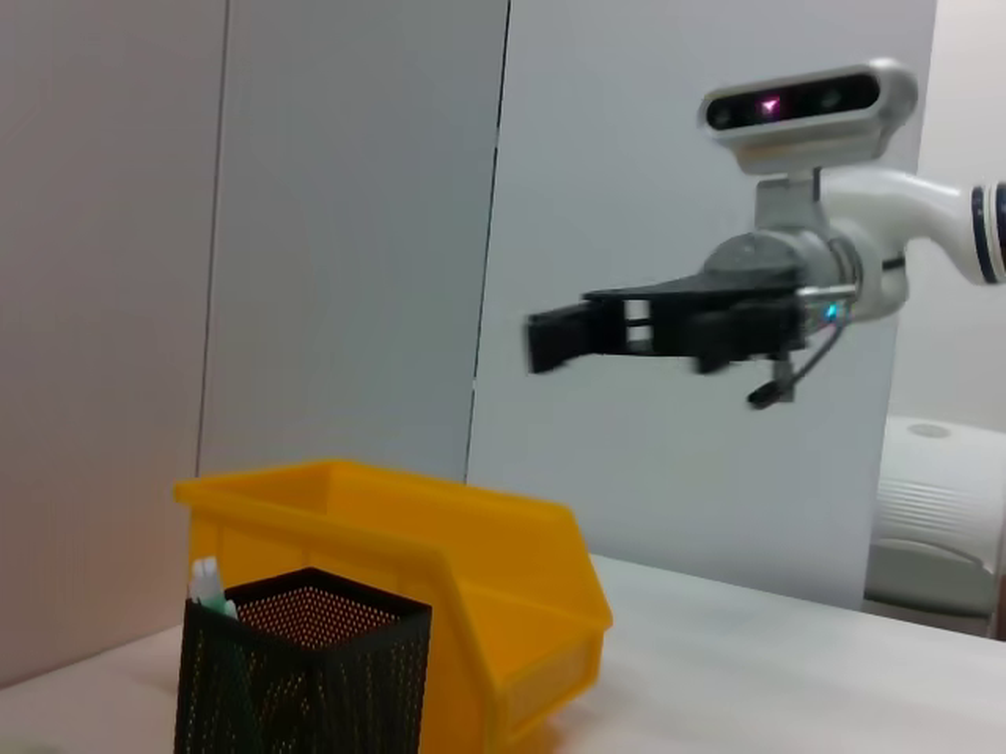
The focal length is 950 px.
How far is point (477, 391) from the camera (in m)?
1.00
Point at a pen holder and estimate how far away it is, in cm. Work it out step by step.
Location: (316, 668)
Edge pixels: (181, 661), (426, 661)
Apparent size = 426 − 181 = 245 px
Actual size ≈ 9.7 cm
Distance = focal length × actual size / apparent size = 950 × 9.7 / 245 = 37.6 cm
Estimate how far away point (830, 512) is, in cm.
89.0
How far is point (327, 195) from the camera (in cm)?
74.5
